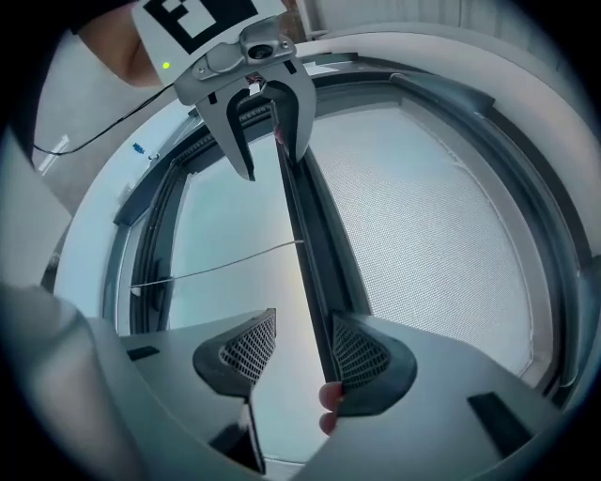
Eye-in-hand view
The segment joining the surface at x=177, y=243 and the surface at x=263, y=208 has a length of 26.3 cm.
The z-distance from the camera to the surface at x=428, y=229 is 17.7 cm.
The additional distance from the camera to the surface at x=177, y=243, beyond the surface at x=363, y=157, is 4.2 cm.
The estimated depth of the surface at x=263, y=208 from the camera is 26.2 cm.
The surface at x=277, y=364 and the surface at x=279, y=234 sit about 19.8 cm from each other.
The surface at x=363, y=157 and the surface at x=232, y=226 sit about 30.2 cm from each other.
